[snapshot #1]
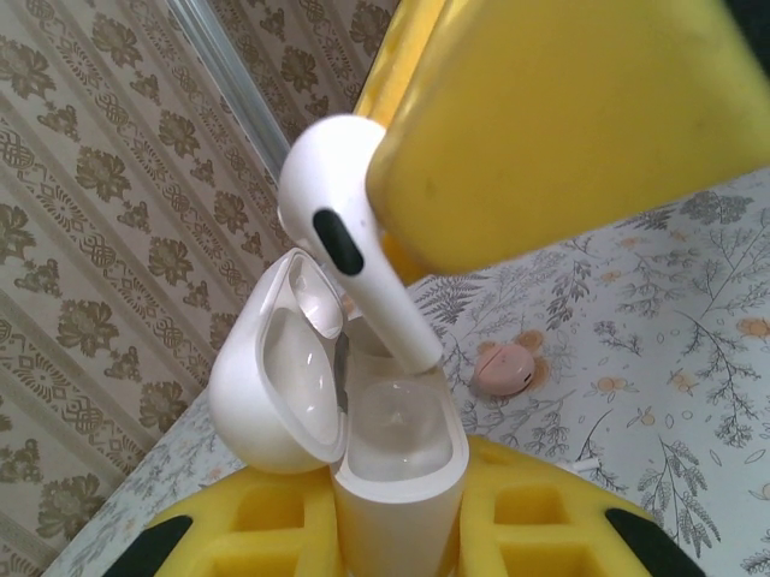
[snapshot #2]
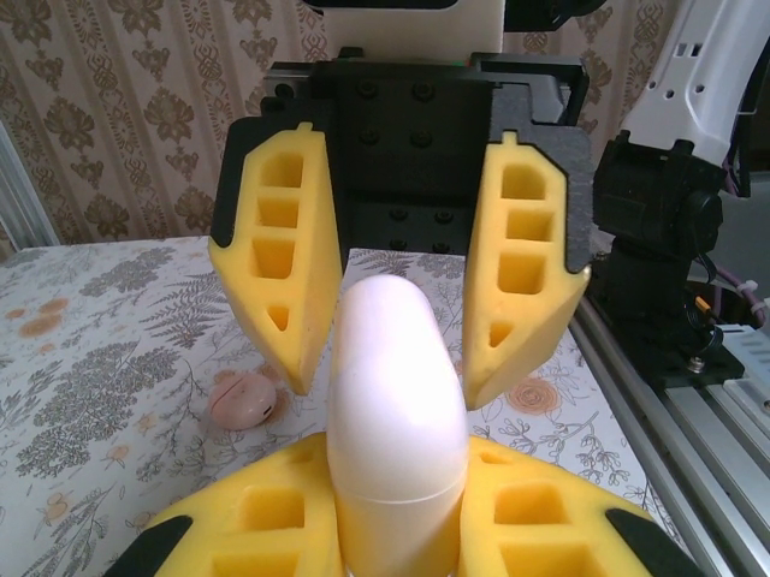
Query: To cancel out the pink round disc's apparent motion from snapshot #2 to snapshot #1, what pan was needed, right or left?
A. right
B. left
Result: A
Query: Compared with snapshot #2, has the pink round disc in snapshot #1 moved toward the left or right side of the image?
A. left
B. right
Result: B
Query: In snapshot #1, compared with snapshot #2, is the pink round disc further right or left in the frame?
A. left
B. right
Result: B
